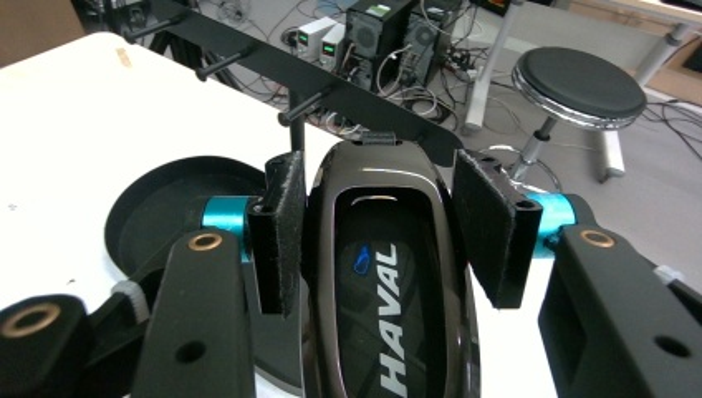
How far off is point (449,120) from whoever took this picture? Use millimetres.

Around 1607 millimetres

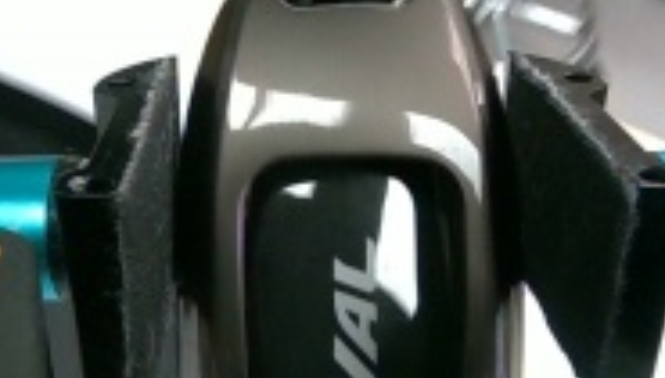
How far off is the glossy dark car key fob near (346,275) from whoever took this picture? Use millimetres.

Around 89 millimetres

